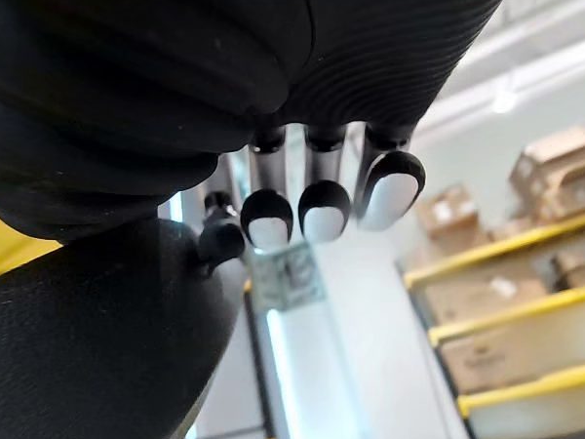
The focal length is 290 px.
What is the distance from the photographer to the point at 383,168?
10.4 cm

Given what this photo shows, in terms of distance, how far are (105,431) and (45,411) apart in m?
0.025

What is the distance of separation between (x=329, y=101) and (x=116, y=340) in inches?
3.70

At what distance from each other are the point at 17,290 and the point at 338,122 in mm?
106

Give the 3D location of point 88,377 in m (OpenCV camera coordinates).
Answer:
(-0.063, 0.049, 0.086)

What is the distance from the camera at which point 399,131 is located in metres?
0.094

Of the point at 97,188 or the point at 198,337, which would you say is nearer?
the point at 97,188

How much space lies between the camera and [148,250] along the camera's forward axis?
0.346ft

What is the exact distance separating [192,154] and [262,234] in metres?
0.047

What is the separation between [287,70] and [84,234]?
3.25 inches

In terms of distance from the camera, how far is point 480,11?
5.7cm

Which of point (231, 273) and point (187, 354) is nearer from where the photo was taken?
point (187, 354)

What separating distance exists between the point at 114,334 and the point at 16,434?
30 mm

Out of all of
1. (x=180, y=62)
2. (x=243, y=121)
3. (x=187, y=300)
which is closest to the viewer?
(x=180, y=62)

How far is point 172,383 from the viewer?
9.0 cm

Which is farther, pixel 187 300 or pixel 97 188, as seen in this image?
pixel 187 300

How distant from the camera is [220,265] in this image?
11.2 centimetres

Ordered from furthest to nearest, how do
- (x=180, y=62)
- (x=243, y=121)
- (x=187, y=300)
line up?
1. (x=187, y=300)
2. (x=243, y=121)
3. (x=180, y=62)

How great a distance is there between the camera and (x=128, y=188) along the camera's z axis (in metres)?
0.068

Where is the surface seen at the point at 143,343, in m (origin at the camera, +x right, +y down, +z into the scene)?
(-0.047, 0.039, 0.090)

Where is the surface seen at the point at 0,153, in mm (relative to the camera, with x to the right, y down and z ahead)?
(-55, -12, 53)

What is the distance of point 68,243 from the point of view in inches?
3.91

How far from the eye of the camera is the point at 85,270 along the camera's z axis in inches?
3.56
